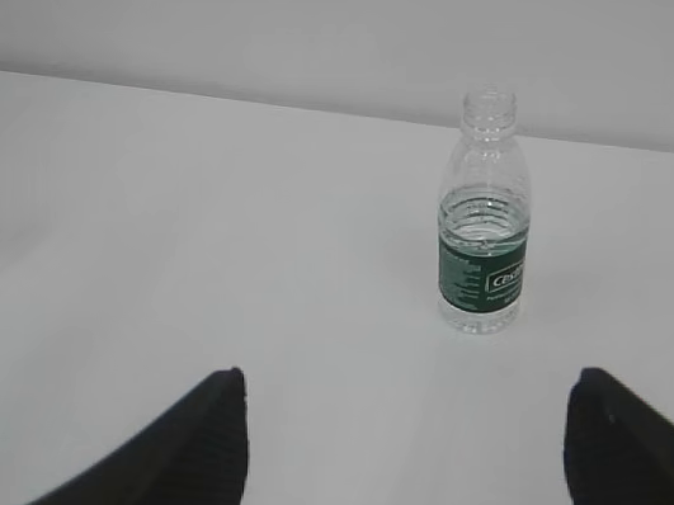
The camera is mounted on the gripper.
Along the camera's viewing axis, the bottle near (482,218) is 0.376 m out.
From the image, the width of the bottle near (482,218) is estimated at 0.057 m.
